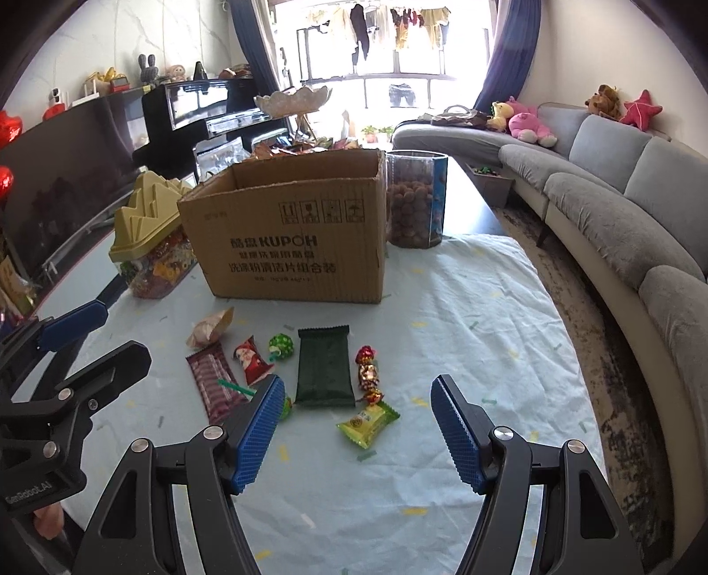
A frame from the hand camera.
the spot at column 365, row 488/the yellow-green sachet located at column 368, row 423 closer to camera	spot at column 365, row 488
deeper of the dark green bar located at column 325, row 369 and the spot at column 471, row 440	dark green bar located at column 325, row 369
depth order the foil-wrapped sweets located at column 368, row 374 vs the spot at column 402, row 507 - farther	foil-wrapped sweets located at column 368, row 374
